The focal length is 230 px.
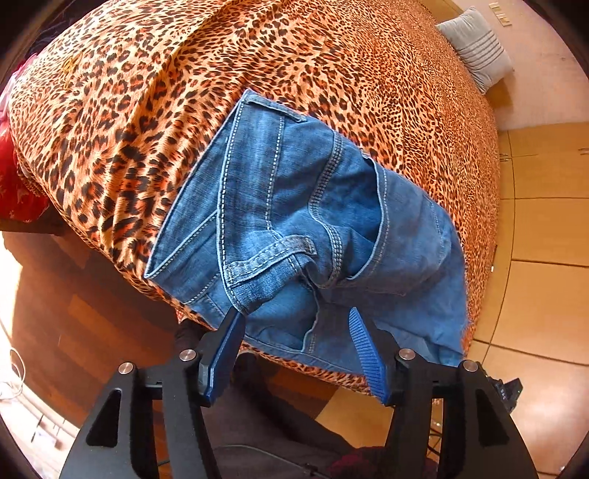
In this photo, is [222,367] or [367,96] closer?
[222,367]

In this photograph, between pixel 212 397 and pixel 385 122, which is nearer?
pixel 212 397

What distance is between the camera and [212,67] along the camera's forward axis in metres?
0.182

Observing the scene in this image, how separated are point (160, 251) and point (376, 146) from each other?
0.309 metres

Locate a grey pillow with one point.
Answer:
(475, 48)

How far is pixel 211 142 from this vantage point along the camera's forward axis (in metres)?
0.179

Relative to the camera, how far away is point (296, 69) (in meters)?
0.233

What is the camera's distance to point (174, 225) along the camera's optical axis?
0.171 meters

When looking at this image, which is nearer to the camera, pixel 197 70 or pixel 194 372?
pixel 194 372

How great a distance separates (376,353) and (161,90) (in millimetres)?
278

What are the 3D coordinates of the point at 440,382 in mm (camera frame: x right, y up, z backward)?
(50, -46, -58)

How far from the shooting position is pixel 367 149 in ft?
0.961

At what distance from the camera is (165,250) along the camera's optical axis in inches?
6.59

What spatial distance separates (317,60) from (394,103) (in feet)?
0.561

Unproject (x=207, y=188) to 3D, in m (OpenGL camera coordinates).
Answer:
(-0.077, 0.052, -0.182)

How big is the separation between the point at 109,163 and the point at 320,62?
0.997 feet

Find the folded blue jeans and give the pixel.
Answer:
(306, 228)

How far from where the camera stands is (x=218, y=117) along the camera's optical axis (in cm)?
18.9

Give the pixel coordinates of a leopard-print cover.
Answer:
(331, 66)

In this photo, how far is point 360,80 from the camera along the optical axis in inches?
11.45
